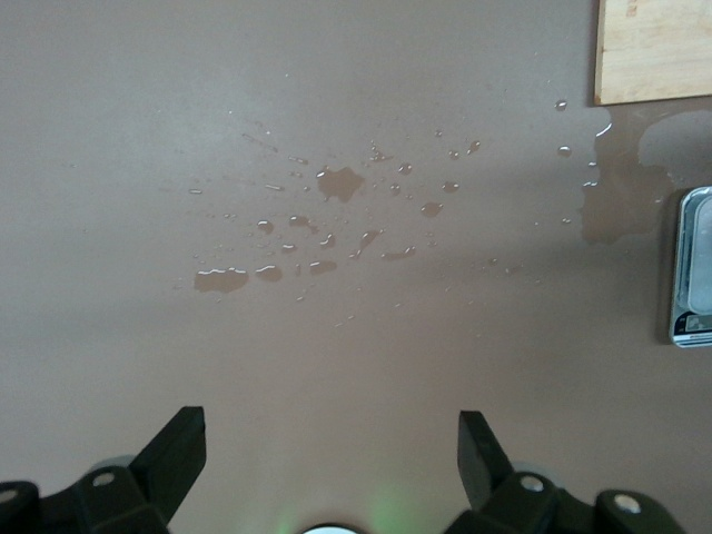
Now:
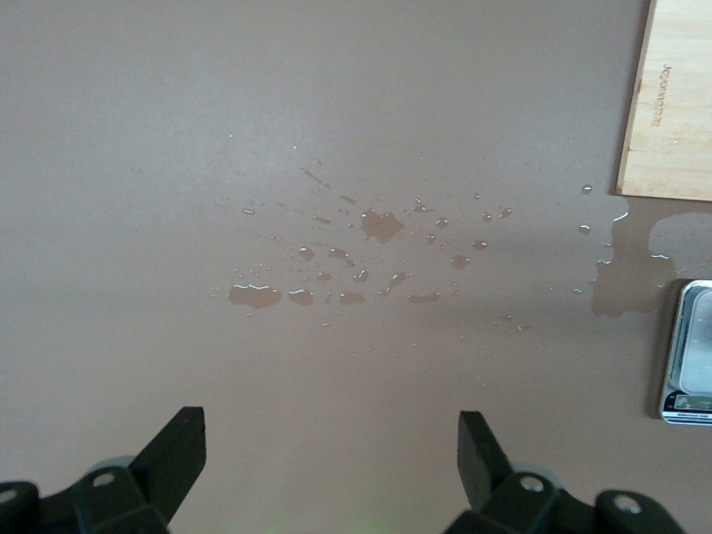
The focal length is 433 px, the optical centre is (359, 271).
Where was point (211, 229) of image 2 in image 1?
[161, 217]
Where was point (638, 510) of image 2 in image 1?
on the gripper
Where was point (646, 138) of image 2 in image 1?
[622, 33]
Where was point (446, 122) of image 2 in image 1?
[392, 55]
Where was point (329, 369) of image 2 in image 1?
[313, 344]
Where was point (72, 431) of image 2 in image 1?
[68, 444]
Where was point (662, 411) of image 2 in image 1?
[673, 335]
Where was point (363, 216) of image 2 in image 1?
[318, 176]
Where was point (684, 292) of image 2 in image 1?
[684, 203]
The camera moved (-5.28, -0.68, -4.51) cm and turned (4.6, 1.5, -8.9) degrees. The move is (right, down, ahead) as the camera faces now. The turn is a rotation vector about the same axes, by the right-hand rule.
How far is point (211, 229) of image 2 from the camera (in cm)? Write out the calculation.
Same point in image 1: (161, 217)
Lens distortion: small
With the camera's turn undone = (161, 217) rotated by (-4.6, -1.5, 8.9) degrees = (157, 221)
Parallax in x = 157 - 211 = -54 px
Pixels from centre = 157 - 359 = -202 px
Depth = (focal length × move right - pixels from centre × move ahead) / parallax = (433 × (-5.28) - (-202) × (-4.51)) / (-54) = (-2286.24 - 911.02) / (-54) = -3197.26 / (-54) = 59.2 cm
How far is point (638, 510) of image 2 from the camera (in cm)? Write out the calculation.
Same point in image 1: it moves with the camera, so can't triangulate
Depth ≈ 9.5 cm
